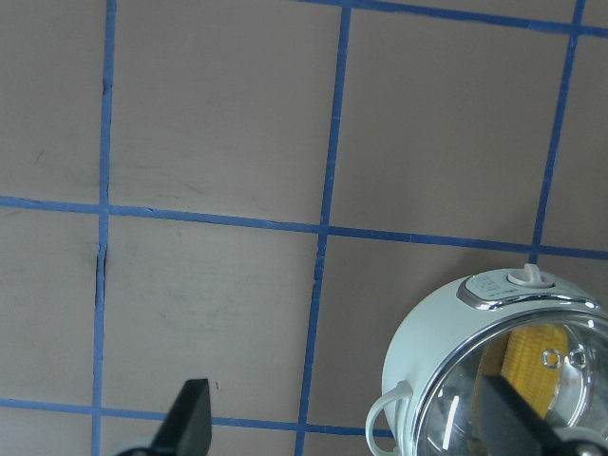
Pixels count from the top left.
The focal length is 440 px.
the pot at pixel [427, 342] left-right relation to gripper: right
